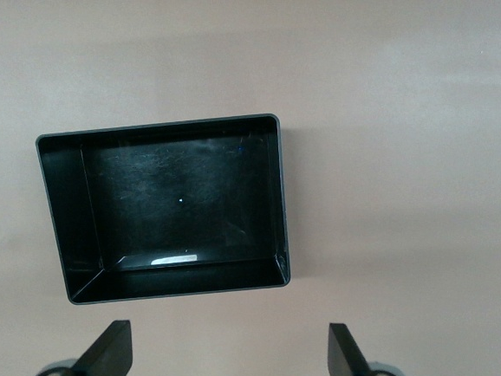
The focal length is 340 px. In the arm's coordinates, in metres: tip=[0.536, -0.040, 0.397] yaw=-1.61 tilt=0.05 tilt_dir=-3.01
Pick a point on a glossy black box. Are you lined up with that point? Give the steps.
Glossy black box: at (281, 199)
Where the gripper would land: (244, 206)
Offset right in the picture ≈ 0.053 m
Offset up in the picture ≈ 0.021 m
Picture right, in the arm's axes = (cos(yaw), sin(yaw)) = (cos(-1.61), sin(-1.61)) = (-0.039, -0.999)
Picture up, in the arm's axes = (-sin(yaw), cos(yaw)) = (0.999, -0.039)
Move = offset right × picture right + offset up × picture up = 0.053 × (-0.039, -0.999) + 0.021 × (0.999, -0.039) = (0.019, -0.054) m
Goal = tip + move = (0.536, -0.040) + (0.019, -0.054) = (0.555, -0.094) m
Distance to move = √(0.019² + (-0.054)²) = 0.057 m
Lined up (within 0.02 m)? 0.057 ≥ 0.02, so no
